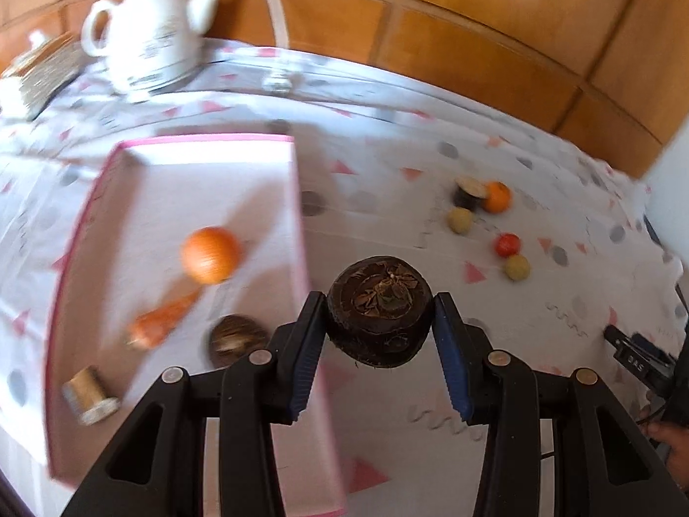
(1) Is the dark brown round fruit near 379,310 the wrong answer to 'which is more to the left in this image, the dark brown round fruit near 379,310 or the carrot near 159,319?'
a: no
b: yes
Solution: b
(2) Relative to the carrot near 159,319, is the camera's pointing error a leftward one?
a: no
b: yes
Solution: a
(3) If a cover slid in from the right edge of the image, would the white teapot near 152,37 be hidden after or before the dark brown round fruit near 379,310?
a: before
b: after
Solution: b
